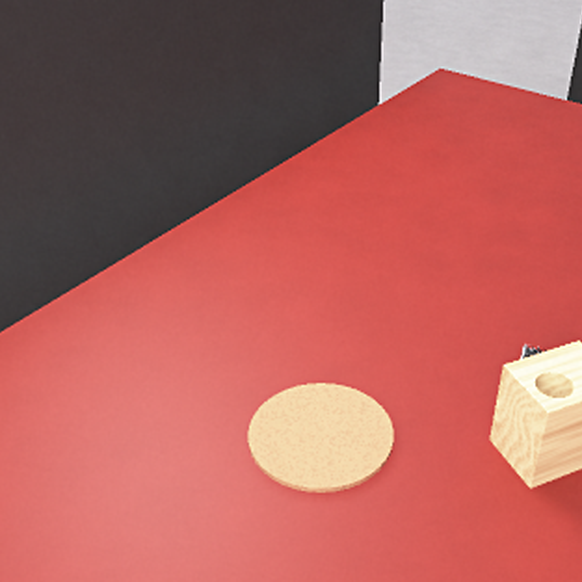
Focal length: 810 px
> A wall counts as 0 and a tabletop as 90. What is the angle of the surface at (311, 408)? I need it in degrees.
90
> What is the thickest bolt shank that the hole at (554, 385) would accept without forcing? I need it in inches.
0.9
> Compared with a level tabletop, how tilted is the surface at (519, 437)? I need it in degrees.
90
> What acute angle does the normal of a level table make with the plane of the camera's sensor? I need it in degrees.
36
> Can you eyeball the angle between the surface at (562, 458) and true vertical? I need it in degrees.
0
